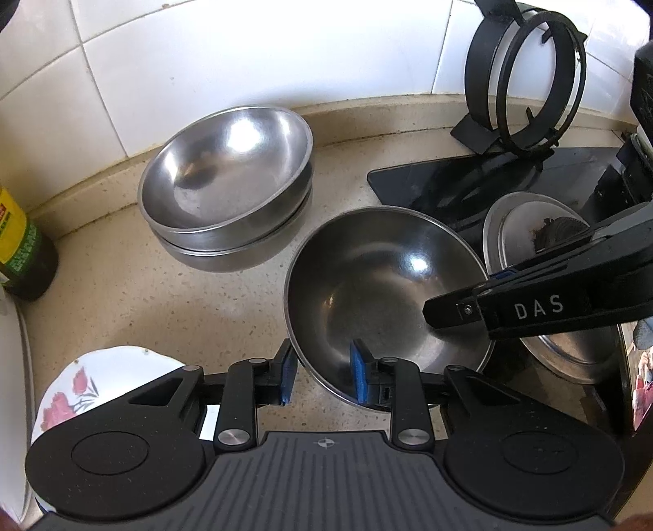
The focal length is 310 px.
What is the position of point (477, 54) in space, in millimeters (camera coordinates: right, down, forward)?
(154, -223, 219)

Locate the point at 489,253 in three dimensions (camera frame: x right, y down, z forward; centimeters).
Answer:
(13.6, -1.9, 22.7)

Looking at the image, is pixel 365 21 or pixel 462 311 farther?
pixel 365 21

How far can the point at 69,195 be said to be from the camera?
0.687 feet

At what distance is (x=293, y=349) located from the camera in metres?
0.126

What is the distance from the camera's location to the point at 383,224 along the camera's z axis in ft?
0.532

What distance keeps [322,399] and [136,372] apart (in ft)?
0.382

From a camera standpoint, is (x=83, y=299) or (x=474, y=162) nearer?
(x=83, y=299)

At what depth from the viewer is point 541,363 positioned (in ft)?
0.590

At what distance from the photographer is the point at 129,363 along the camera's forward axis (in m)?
0.151

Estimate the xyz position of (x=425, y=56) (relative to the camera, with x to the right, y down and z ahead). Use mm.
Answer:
(104, -229, 246)

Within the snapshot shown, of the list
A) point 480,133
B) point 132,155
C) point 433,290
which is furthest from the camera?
point 480,133

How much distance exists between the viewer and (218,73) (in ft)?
0.655

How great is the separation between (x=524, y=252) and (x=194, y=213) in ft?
0.892

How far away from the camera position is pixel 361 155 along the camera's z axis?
11.30 inches

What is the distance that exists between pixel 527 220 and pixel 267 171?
0.785 ft

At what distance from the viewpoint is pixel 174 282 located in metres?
0.214

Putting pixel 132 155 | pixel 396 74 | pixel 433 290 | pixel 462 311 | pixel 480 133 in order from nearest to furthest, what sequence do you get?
pixel 462 311
pixel 433 290
pixel 132 155
pixel 396 74
pixel 480 133

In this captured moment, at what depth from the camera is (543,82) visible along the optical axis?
0.303 metres

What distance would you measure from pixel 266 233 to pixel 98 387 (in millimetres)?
149

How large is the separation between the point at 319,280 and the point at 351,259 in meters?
0.022

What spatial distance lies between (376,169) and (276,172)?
0.120m

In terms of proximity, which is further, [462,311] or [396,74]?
[396,74]
